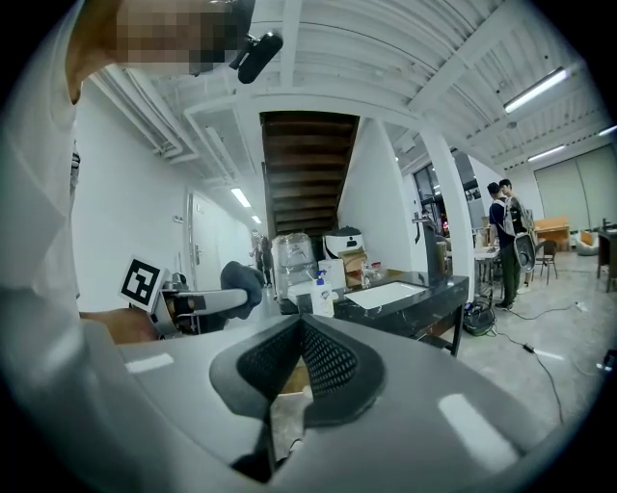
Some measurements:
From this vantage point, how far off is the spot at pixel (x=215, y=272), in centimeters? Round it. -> around 258 centimeters
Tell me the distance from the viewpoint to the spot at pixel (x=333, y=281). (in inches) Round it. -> around 61 inches
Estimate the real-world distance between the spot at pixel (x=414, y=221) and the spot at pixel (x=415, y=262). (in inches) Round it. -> around 19 inches
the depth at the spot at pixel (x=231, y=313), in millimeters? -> around 197 millimeters
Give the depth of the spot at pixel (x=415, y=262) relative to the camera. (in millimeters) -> around 1325 millimeters
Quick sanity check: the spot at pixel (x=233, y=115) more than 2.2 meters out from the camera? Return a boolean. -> false
